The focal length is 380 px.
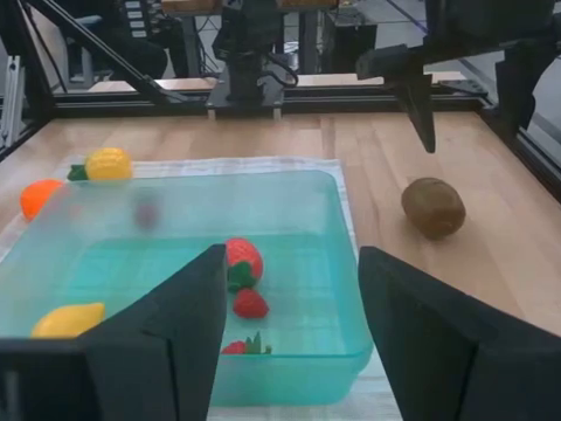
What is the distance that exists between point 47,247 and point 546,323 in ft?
1.338

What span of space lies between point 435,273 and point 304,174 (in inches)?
5.71

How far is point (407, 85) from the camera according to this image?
13.37 inches

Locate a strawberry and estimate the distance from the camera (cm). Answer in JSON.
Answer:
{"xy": [240, 263], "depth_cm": 29.4}

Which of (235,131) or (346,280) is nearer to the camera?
(346,280)

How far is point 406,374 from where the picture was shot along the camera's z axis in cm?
8.2

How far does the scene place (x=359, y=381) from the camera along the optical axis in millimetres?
262

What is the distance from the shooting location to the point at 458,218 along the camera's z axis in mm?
358

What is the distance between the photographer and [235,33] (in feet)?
1.819

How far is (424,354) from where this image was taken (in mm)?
75

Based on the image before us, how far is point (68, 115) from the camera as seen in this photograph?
25.21 inches

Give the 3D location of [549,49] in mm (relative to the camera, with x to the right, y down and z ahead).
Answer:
(226, -135, 334)

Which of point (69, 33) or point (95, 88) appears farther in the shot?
point (95, 88)

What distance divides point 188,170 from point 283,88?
0.254 m

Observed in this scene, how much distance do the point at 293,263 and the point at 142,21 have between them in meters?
1.911

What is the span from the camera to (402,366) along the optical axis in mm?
84

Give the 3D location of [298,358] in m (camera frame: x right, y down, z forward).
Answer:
(0.009, 0.079, 0.203)

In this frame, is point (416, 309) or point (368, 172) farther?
point (368, 172)
